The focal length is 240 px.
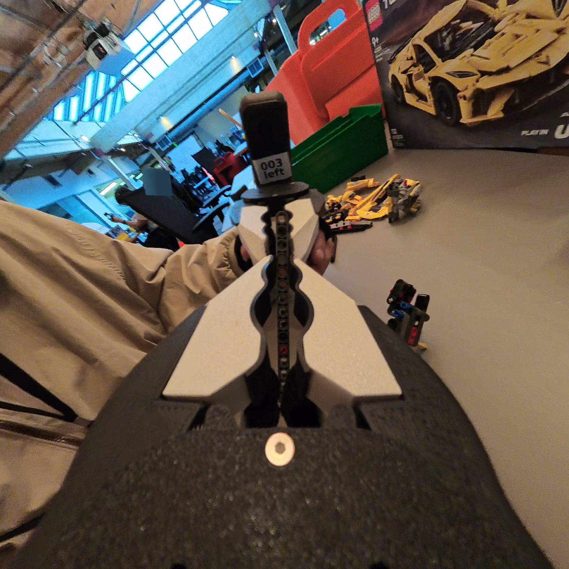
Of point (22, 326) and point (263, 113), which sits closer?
point (263, 113)

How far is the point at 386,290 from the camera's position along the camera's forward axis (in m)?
0.28

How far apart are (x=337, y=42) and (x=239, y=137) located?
16.791 ft

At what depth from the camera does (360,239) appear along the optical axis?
1.263ft

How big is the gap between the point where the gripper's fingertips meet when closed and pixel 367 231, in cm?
28.6

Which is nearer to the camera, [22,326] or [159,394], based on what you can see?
[159,394]

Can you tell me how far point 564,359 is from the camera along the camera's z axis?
0.16 meters

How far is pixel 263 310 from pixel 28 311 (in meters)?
0.37

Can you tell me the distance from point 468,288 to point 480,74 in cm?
31.1

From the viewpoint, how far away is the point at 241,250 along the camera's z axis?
0.27m

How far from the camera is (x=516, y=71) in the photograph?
285 millimetres

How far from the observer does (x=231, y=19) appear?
4751 millimetres

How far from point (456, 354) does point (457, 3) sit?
1.411ft

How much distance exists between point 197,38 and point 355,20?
632.0 centimetres

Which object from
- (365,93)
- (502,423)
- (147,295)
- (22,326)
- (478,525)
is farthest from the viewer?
(365,93)

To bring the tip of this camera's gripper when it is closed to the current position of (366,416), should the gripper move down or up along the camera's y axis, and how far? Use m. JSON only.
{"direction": "down", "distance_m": 0.048}

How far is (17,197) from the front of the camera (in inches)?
181.46

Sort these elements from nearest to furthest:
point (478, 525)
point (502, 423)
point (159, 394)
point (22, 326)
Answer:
point (478, 525), point (159, 394), point (502, 423), point (22, 326)

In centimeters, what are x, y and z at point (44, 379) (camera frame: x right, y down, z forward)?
(-28.2, 11.2, 28.1)

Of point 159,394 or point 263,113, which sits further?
point 263,113

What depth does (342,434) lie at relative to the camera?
0.05m

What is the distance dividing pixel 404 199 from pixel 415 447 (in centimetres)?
35.5

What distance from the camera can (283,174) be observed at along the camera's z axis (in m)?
0.27

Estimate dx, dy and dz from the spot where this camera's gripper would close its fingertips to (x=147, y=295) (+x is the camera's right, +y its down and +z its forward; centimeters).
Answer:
(-23.7, 3.5, 26.2)

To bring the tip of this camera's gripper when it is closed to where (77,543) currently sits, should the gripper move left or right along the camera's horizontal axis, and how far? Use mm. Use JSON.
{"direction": "left", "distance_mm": 33}

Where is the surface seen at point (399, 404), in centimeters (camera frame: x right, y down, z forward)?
(3.0, 3.1, 6.2)

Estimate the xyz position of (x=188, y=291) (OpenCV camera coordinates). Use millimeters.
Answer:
(-161, 12, 402)
